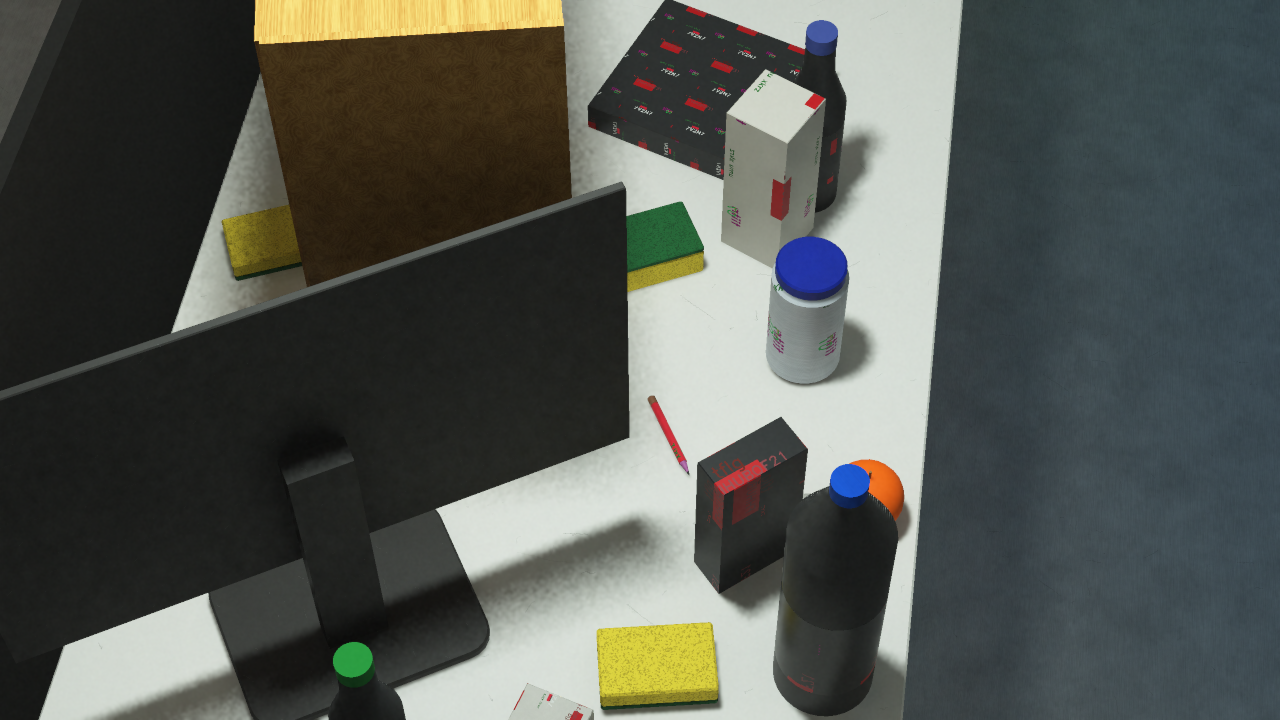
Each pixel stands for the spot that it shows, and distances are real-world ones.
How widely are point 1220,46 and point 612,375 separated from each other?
73.68 inches

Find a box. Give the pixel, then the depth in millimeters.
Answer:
(686,84), 2226 millimeters

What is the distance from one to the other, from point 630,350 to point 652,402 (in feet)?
0.230

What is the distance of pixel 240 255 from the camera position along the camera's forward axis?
2.108 m

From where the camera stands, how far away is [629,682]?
1.830 m

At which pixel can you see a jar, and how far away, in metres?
[807,309], 1.942 metres

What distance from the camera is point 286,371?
62.38 inches

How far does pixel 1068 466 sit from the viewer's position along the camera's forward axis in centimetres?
286.7

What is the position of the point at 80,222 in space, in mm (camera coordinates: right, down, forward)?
(-580, -142, 2207)

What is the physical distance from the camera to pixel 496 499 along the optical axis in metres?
1.970

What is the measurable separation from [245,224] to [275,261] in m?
0.054

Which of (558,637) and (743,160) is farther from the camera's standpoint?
(743,160)

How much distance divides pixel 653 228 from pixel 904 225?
0.260 m

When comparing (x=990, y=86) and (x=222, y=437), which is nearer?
(x=222, y=437)

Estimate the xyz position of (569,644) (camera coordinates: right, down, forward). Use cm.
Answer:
(-6.2, 25.1, 188.2)

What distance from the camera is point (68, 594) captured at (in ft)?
5.539

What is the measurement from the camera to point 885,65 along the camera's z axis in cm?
228.7

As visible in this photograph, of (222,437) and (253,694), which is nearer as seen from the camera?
(222,437)

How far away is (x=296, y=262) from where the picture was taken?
6.964ft
